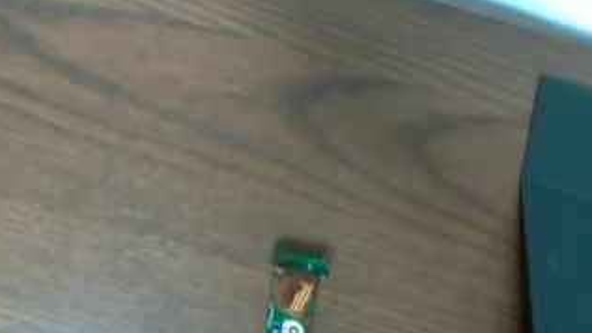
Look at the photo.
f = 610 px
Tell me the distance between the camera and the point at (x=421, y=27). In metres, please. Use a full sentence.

The camera is separated from the point at (x=421, y=27) by 0.432 m.

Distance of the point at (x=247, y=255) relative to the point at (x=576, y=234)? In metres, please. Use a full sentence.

Between the point at (x=576, y=234) and the point at (x=247, y=255), the distance is 0.211 m.

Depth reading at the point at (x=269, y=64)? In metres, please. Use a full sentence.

The distance between the camera and the point at (x=269, y=64) comes out to 0.409 m.

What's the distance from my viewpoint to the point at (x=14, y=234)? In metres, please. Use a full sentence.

The distance between the camera and the point at (x=14, y=234) comes out to 0.361 m.

